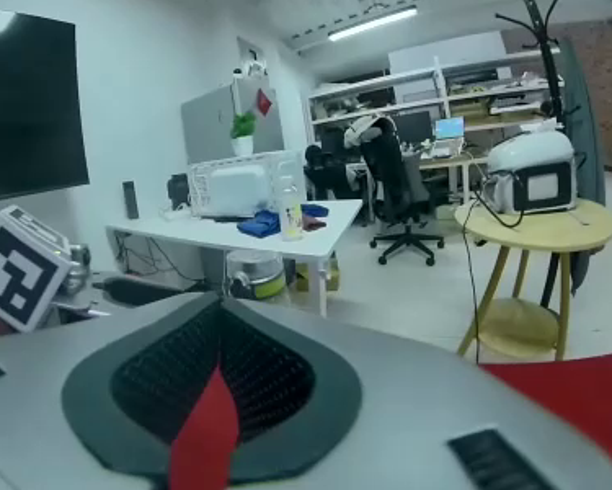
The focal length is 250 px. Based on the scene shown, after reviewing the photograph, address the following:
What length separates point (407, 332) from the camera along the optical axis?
1.48 metres

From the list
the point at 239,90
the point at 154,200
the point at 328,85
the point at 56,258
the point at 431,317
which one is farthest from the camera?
the point at 328,85

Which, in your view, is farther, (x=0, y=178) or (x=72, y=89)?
(x=72, y=89)

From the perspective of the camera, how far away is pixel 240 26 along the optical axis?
1.67 metres

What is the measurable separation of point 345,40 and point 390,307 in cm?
433.3

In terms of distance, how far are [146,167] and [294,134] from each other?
2.45m

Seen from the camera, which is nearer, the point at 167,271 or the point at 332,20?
the point at 167,271

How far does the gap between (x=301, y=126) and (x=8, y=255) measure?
3872mm

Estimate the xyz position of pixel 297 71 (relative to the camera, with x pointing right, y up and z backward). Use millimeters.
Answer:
(23, 2793, -3444)

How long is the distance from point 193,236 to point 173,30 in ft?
5.77

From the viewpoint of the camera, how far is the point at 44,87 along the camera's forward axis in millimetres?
427

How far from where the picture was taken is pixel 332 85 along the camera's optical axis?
385.1 cm

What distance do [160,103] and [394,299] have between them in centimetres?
210.0

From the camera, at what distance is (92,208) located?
1.01 metres

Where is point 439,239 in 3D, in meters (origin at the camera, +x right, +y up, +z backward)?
(1.223, 0.009, -2.306)

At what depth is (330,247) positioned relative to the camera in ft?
2.21

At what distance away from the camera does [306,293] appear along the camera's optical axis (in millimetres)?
1873

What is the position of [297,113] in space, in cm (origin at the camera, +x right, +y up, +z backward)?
(-3.9, 194.5, -340.6)

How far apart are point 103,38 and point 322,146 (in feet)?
9.79

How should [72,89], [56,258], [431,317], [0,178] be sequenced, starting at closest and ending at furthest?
[56,258] → [0,178] → [72,89] → [431,317]

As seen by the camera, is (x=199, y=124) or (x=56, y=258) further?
(x=199, y=124)

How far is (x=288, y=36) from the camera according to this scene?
309.3cm

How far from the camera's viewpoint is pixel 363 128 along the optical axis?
181.4 cm
